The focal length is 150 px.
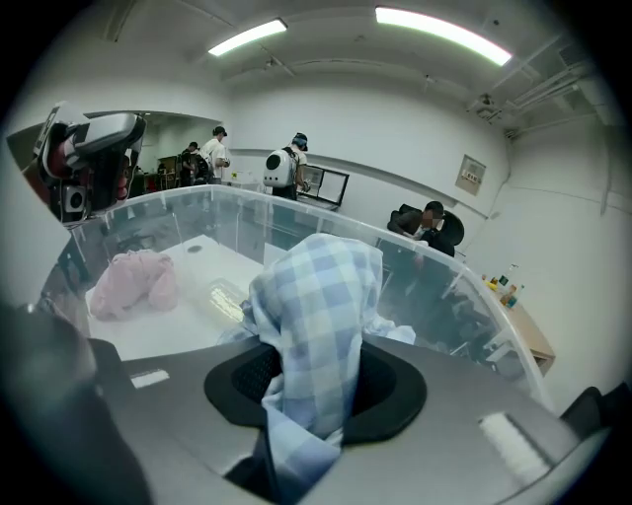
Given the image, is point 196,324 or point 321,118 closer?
point 196,324

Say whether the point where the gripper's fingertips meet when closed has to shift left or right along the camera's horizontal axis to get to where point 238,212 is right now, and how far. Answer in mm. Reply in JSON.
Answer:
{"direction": "left", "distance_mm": 174}

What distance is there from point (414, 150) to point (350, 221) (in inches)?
104.81

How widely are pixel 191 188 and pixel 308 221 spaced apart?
0.309 meters

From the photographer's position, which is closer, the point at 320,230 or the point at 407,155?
the point at 320,230

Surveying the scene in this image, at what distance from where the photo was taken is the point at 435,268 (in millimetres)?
209

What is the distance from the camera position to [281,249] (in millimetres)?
304

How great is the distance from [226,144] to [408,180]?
160.06 inches

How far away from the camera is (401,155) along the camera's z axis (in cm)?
189.7

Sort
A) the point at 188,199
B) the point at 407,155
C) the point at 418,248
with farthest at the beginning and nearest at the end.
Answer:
the point at 407,155, the point at 188,199, the point at 418,248

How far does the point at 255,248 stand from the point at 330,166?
107.05 inches

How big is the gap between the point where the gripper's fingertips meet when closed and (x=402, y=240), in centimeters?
20.2

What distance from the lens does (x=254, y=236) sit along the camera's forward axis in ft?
1.060

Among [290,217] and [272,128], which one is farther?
[272,128]

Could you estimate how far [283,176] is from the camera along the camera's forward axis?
4.536 ft

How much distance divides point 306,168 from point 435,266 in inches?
98.69

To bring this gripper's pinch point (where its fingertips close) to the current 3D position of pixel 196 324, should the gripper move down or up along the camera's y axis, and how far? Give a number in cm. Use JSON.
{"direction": "down", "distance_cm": 12.2}

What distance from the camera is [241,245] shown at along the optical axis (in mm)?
348

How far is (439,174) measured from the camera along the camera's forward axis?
1.767 m

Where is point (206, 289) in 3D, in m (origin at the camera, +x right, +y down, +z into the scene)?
(-0.341, 0.105, 0.401)

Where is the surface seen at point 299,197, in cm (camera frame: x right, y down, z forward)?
(-24.5, -89.2, 217.9)

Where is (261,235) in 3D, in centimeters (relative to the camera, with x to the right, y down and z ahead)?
(-12.0, -4.6, 31.4)

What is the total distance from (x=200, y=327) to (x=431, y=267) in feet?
1.697

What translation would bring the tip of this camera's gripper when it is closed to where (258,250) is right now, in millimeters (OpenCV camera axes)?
(-126, -67, 225)

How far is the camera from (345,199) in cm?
264.5

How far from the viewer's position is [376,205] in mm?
2469

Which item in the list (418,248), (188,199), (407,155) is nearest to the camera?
(418,248)
